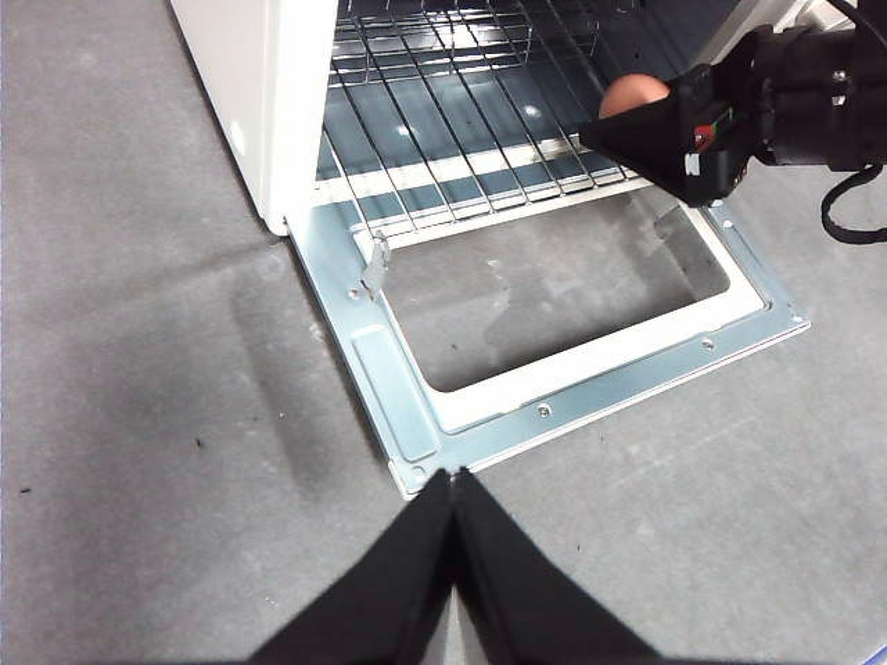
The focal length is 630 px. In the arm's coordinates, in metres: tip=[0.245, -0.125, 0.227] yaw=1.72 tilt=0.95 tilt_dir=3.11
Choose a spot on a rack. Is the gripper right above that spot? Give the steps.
Rack: at (459, 97)
Spot straight below the gripper: (348, 633)
Gap right in the picture ≈ 0.045 m
Gap up in the picture ≈ 0.342 m
Picture right, in the arm's axes = (cos(yaw), sin(yaw)) = (cos(1.72), sin(1.72)) = (-0.149, 0.989)
Picture up, in the arm's axes = (-sin(yaw), cos(yaw)) = (-0.989, -0.149)
Move = gap right × picture right + gap up × picture up = 0.045 × (-0.149, 0.989) + 0.342 × (-0.989, -0.149) = (-0.345, -0.006) m
Target = tip + move = (0.245, -0.125) + (-0.345, -0.006) = (-0.100, -0.131) m
Distance to move = √((-0.345)² + (-0.006)²) = 0.345 m
Lined up (within 0.02 m)? 0.345 ≥ 0.02, so no
